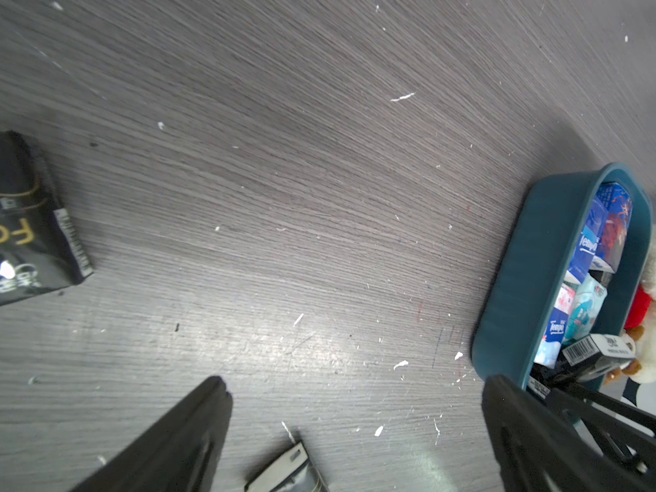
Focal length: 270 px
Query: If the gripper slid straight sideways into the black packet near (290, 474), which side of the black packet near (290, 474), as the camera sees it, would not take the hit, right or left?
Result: Left
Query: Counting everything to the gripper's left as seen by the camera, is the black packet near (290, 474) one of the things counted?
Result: Yes
